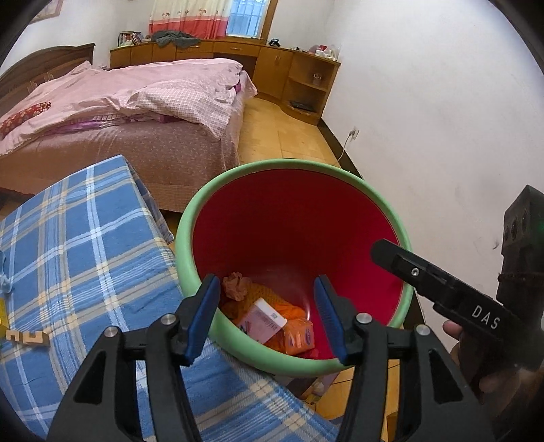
Question: quick q: the crumpled pinkish paper ball near (x=236, y=286) under 70 centimetres from the cam?
Options: No | Yes
Answer: Yes

Question: quick q: the pinkish-white rectangular carton near (x=264, y=320) under 11 centimetres from the cam?
Options: Yes | No
Answer: No

Question: quick q: the orange box near (x=299, y=337) under 50 centimetres from the cam?
Options: Yes | No
Answer: Yes

